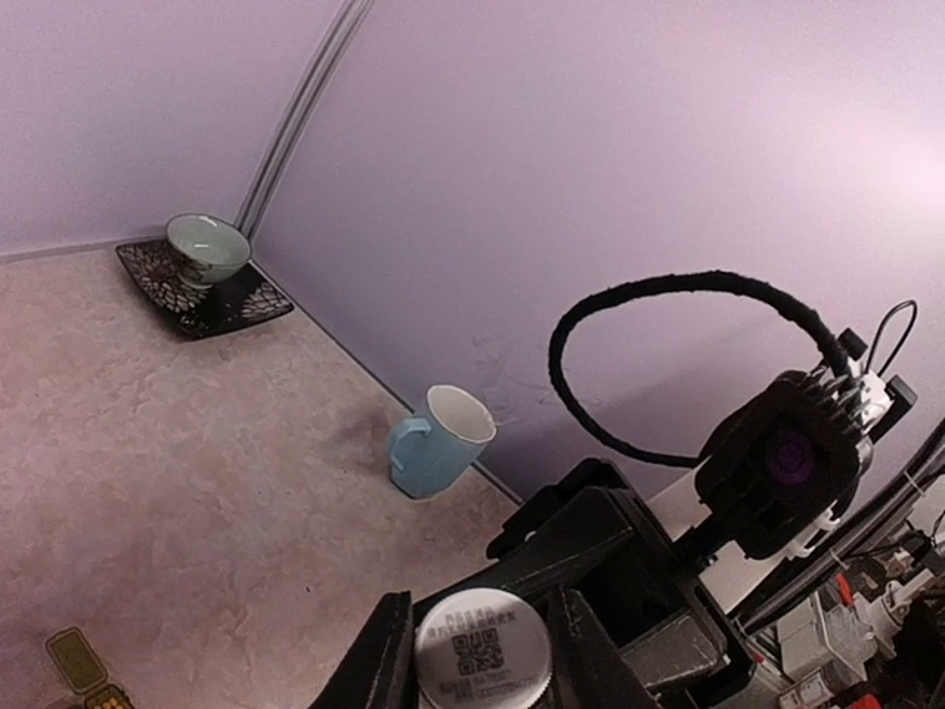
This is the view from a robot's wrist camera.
1. Subtracting the camera distance of the pale blue ceramic mug from that of the white cap at (483, 646), is the result positive or negative?
negative
2. If a ripple spread out evenly in all directions from the camera, which object would it pass first, the white cap at (483, 646) or the pale blue ceramic mug?
the white cap
